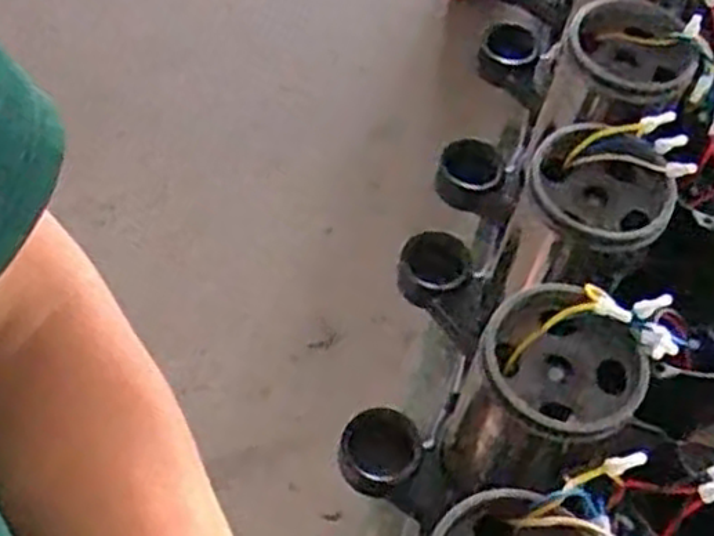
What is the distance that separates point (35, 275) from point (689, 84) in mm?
463

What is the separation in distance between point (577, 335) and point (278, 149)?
1532mm

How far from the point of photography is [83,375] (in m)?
0.370

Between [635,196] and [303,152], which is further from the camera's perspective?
[303,152]

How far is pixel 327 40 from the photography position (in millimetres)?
2102

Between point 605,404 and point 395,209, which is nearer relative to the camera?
point 605,404

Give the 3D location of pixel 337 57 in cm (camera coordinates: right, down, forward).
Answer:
(-4.3, -47.3, 207.0)

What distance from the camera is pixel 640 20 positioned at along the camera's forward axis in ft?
2.198

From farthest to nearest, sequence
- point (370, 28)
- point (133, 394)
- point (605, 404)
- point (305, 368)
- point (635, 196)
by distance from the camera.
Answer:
point (370, 28)
point (305, 368)
point (635, 196)
point (605, 404)
point (133, 394)

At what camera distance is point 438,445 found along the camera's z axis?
628mm

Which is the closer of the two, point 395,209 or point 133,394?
point 133,394

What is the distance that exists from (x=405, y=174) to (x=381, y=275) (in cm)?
23.1

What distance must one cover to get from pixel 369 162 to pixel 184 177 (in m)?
0.393

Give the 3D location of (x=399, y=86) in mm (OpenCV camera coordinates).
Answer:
(90, -383, 1943)

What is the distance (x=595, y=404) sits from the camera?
505 millimetres

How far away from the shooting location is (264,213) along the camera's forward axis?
6.028ft

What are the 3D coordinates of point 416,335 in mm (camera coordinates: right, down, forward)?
(105, 119, 1636)

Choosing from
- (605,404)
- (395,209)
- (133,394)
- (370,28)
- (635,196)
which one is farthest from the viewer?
(370,28)

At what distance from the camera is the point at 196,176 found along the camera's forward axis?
6.355ft

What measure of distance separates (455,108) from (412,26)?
0.241 m

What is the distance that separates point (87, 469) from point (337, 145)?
1598 mm

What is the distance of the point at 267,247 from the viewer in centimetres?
177.4

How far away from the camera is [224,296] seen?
1.684m
